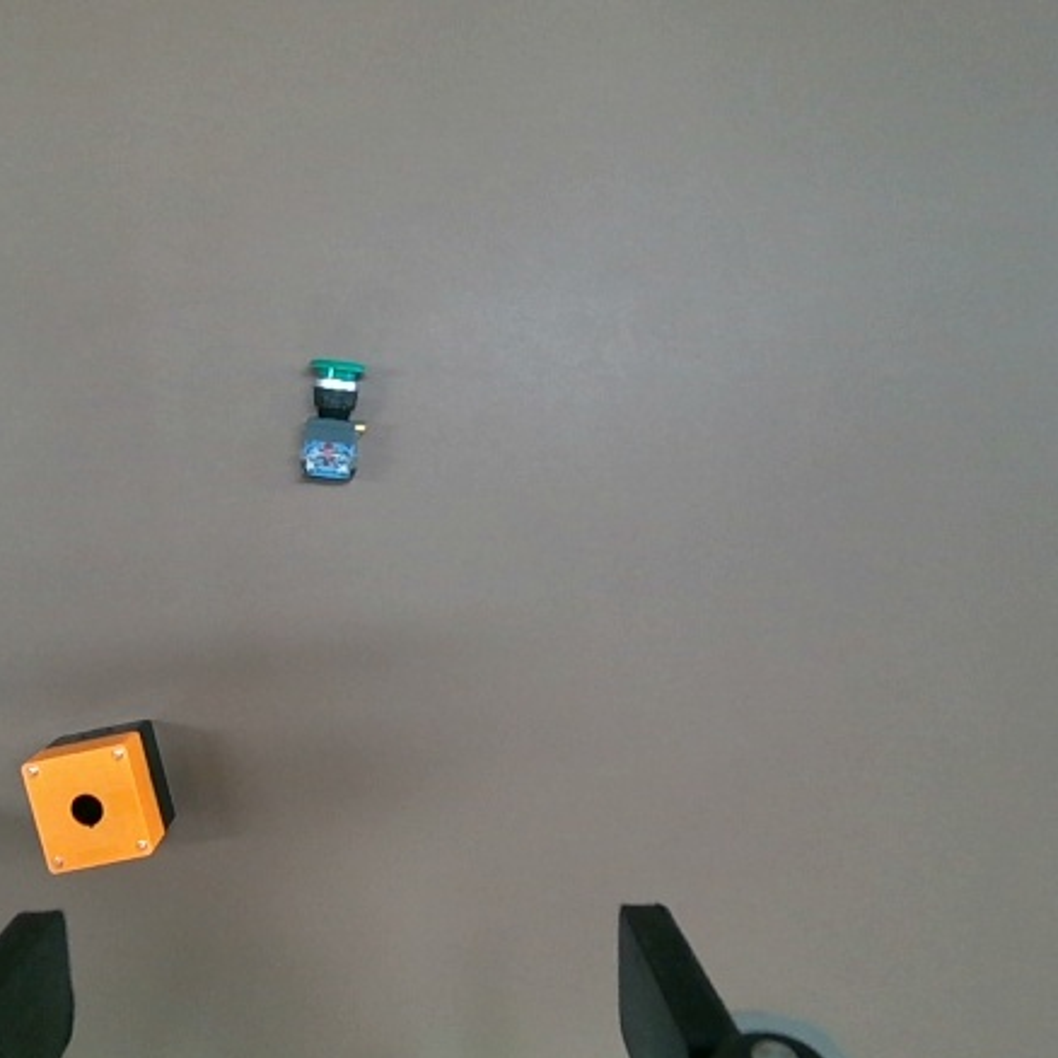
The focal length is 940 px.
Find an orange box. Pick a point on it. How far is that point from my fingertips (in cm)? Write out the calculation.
Where the fingertips would meet: at (344, 924), depth ~ 16.4 cm
Orange box: at (97, 791), depth ~ 61.2 cm
Ahead = object depth - fingertip depth = 61.2 - 16.4 = 44.8 cm
Right of the fingertips ~ -19.2 cm
Down from the fingertips ~ 7.6 cm
Total distance = sqrt(ahead**2 + right**2 + down**2) = sqrt(44.8**2 + (-19.2)**2 + 7.6**2) = 49.3 cm
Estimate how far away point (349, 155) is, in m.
0.618
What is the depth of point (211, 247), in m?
0.627
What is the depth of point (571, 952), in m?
0.692
